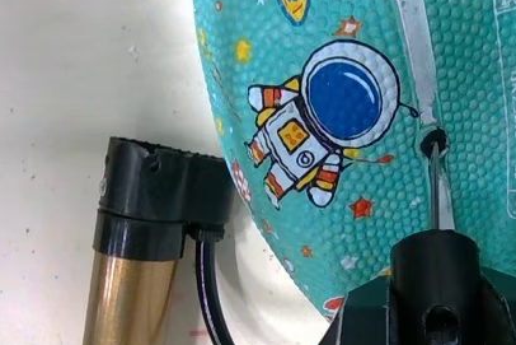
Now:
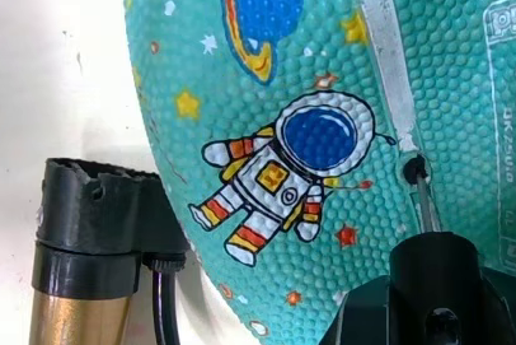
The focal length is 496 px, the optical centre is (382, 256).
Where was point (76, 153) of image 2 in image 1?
[132, 135]
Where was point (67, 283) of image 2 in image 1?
[125, 245]
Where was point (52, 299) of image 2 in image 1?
[111, 260]
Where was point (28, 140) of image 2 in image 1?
[92, 123]
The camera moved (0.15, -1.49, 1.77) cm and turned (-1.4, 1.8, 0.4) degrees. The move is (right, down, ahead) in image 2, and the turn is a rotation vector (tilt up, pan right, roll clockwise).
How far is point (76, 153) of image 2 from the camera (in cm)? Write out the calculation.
Match in image 1: (132, 135)
Lens distortion: small
Corrected for the turn = (132, 135) rotated by (1.4, -1.8, -0.4) degrees = (110, 122)
Shift in x = 110 − 76 = 34 px
Pixels from centre = 110 − 382 = -272 px
Depth = (focal length × move right − pixels from centre × move ahead) ÷ shift = (496 × 0.15 − (-272) × 1.77) ÷ 34 = (74.4 − (-481.44)) ÷ 34 = 555.84 ÷ 34 = 16.3 cm
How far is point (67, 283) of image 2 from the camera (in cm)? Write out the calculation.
Match in image 1: (125, 245)
Lens distortion: small
Corrected for the turn = (125, 245) rotated by (1.4, -1.8, -0.4) degrees = (105, 234)
Shift in y = 234 − 283 = -49 px
Pixels from centre = 234 − 256 = -22 px
Depth = (focal length × move down − pixels from centre × move ahead) ÷ shift = (496 × (-1.49) − (-22) × 1.77) ÷ (-49) = (-739.04 − (-38.94)) ÷ (-49) = -700.1 ÷ (-49) = 14.3 cm
